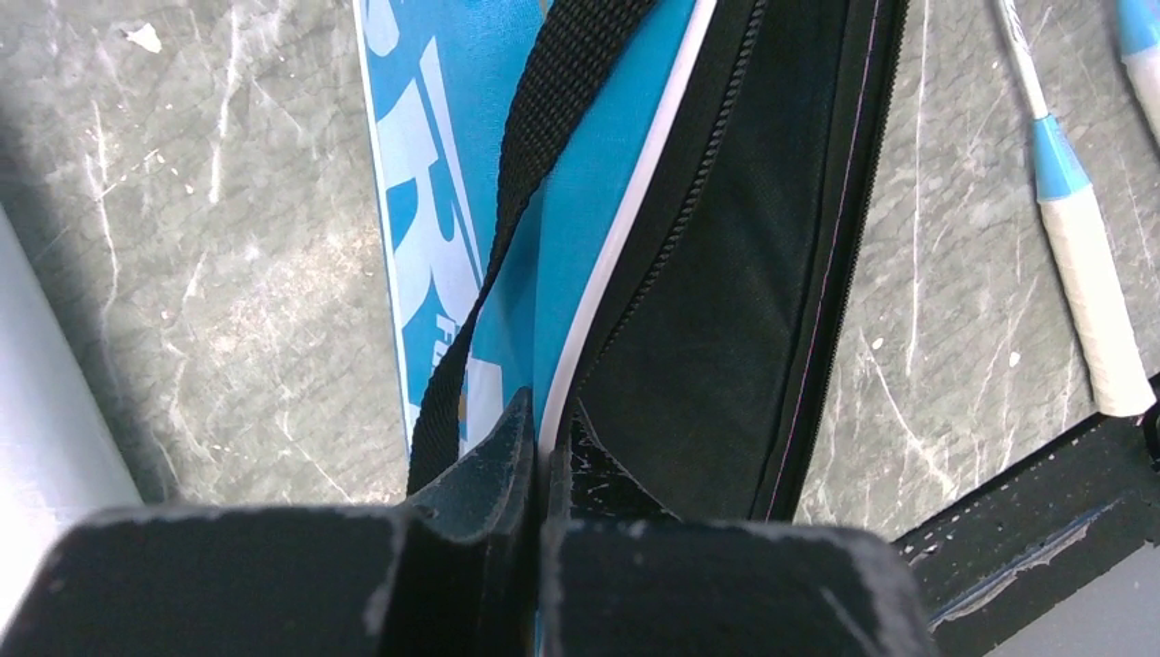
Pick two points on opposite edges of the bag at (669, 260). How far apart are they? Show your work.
Physical span ~ 25.0 cm
Endpoints: (387, 260), (854, 260)
Span in pixels = 854 - 387 = 467 px
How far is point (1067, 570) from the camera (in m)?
0.422
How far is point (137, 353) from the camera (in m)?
0.266
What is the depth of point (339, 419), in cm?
29.2
